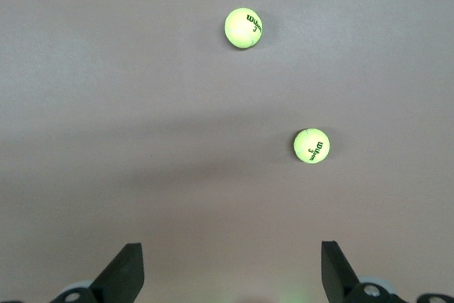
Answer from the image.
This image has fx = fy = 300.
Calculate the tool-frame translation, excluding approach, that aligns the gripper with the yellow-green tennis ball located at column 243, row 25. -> 0.2 cm left, 20.8 cm up
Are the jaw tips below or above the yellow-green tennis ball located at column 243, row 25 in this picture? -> Below
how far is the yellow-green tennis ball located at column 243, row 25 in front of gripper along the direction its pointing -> About 38.3 cm
